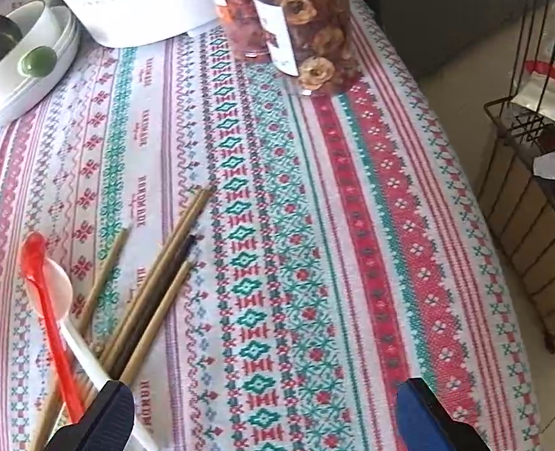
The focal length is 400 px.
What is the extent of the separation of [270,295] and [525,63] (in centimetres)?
34.3

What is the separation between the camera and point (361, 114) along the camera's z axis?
25.7 centimetres

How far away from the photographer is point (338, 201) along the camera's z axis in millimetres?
228

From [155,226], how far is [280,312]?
103 mm

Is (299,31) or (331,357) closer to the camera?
(331,357)

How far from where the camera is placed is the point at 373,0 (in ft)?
1.483

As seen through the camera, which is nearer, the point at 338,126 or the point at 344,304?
the point at 344,304

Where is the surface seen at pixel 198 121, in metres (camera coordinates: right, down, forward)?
(-0.057, -0.079, 0.283)

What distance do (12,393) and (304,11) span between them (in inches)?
12.26

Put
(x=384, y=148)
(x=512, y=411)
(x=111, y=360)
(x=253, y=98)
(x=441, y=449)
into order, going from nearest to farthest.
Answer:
1. (x=441, y=449)
2. (x=512, y=411)
3. (x=111, y=360)
4. (x=384, y=148)
5. (x=253, y=98)

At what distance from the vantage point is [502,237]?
447 mm

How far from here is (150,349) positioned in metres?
0.208

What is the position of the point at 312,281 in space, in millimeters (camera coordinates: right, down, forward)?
(19, 30, 209)

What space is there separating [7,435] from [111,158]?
22.1 centimetres

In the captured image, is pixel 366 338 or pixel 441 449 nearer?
pixel 441 449

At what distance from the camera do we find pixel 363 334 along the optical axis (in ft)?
0.620

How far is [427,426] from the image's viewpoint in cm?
8.5

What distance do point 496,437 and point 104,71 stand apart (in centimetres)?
42.6

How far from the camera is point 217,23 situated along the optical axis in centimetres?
34.1

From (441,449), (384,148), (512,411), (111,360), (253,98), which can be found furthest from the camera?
(253,98)

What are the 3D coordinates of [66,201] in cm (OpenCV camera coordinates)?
(-16.5, -2.3, 27.8)

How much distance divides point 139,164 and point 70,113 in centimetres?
12.4

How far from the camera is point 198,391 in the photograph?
190 millimetres
